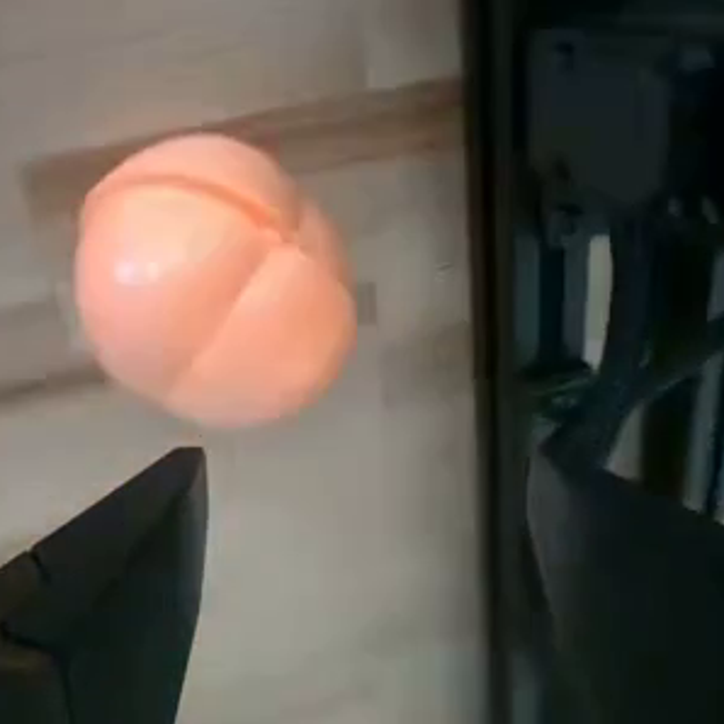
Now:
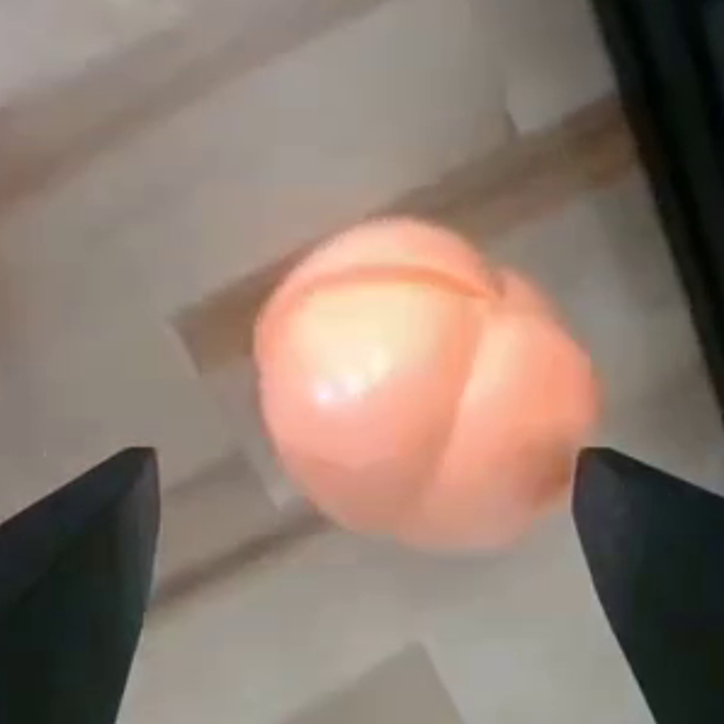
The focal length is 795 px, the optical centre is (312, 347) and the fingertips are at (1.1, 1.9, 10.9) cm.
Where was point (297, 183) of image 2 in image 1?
[156, 76]
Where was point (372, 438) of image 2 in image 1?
[156, 318]
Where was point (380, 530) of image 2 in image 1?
[148, 392]
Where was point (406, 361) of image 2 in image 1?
[197, 264]
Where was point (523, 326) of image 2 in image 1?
[303, 261]
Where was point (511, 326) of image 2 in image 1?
[293, 258]
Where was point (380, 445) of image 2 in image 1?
[160, 326]
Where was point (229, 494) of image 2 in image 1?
[36, 333]
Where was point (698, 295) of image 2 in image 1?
[478, 267]
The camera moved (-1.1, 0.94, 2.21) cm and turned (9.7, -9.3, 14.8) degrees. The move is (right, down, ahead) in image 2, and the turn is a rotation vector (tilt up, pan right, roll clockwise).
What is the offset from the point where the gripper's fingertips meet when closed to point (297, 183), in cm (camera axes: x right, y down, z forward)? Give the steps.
In image 1: (156, 76)
Lens distortion: small
Without the rotation = (156, 76) rotated by (-9.7, 9.3, -14.8) degrees = (246, 252)
Parallax in y = 252 - 183 = 69 px
Pixels from centre = 252 - 347 = -95 px
Depth = (focal length * move down - pixels from centre * move ahead) / parallax = (795 * 0.94 - (-95) * 2.21) / 69 = (747.3 - (-209.95)) / 69 = 957.25 / 69 = 13.9 cm
Right of the camera = (x - centre x) * depth / focal length = (297 - 312) * 13.9 / 795 = -0.3 cm
Down from the camera = (y - centre y) * depth / focal length = (183 - 347) * 13.9 / 795 = -2.9 cm
Offset = (right, down, depth) - fingertips = (-0.3, -2.9, 13.9) - (1.1, 1.9, 10.9) = (-1.4, -4.8, 3.0) cm
Between the fingers? no
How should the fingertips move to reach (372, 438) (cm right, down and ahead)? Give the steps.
In image 1: (156, 318)
Lens distortion: small
Without the rotation = (156, 318) rotated by (-9.7, 9.3, -14.8) degrees = (300, 476)
Parallax in x = 300 - 372 = -72 px
Pixels from centre = 300 - 312 = -12 px
Depth = (focal length * move right - pixels from centre * move ahead) / parallax = (795 * (-1.1) - (-12) * 2.21) / (-72) = (-874.5 - (-26.52)) / (-72) = -847.98 / (-72) = 11.8 cm
Right of the camera = (x - centre x) * depth / focal length = (372 - 312) * 11.8 / 795 = 0.9 cm
Down from the camera = (y - centre y) * depth / focal length = (438 - 347) * 11.8 / 795 = 1.4 cm
Offset = (right, down, depth) - fingertips = (0.9, 1.4, 11.8) - (1.1, 1.9, 10.9) = (-0.2, -0.5, 0.9) cm
Between the fingers? maybe
